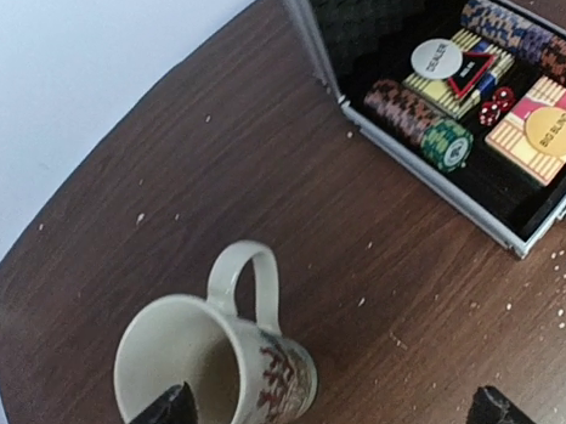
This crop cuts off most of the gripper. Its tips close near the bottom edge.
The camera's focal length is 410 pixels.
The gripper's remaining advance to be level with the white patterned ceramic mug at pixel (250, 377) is 7.6 centimeters.
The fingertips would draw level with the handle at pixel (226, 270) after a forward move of 12.9 centimeters.
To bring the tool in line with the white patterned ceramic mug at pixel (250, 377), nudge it left.
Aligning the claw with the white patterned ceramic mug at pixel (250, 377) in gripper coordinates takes 4.1 centimeters left and 7.6 centimeters down.
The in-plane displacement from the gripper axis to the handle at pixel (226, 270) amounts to 6.1 centimeters left and 4.4 centimeters down.
